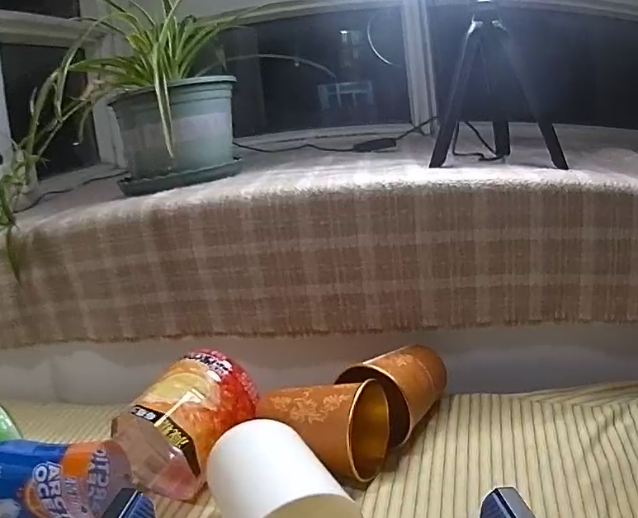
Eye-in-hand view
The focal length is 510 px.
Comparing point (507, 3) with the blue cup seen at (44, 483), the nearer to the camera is the blue cup seen at (44, 483).
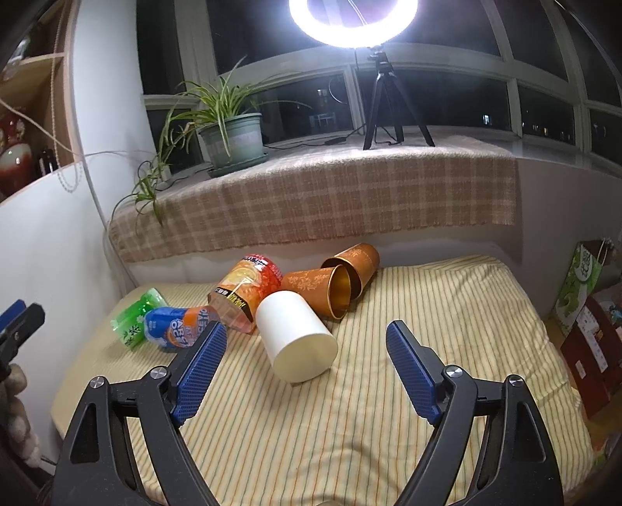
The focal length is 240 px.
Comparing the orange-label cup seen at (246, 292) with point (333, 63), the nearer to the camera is the orange-label cup seen at (246, 292).
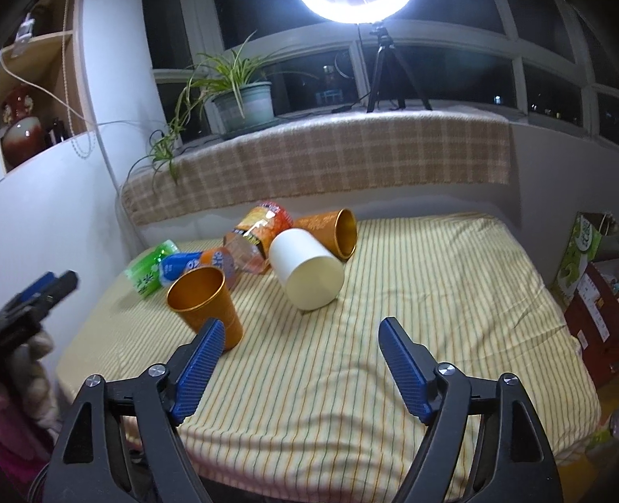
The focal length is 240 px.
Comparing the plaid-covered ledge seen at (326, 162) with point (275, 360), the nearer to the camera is point (275, 360).
